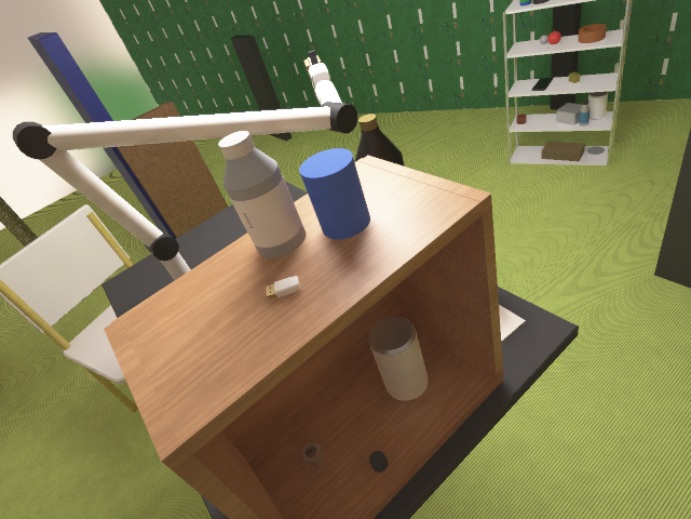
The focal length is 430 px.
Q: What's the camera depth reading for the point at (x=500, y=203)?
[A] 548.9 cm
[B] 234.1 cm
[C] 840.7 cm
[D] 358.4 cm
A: B
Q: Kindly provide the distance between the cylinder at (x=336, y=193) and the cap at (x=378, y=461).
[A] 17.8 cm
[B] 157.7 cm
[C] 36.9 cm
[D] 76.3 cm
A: C
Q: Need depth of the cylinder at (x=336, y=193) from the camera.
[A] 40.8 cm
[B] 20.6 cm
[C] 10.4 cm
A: A
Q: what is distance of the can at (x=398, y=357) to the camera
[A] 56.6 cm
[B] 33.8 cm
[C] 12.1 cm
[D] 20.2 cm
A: A
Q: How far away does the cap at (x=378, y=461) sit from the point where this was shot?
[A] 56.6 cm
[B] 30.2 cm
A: A
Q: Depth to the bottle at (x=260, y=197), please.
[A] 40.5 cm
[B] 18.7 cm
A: A
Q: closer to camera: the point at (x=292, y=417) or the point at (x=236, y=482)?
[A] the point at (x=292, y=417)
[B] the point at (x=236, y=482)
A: B
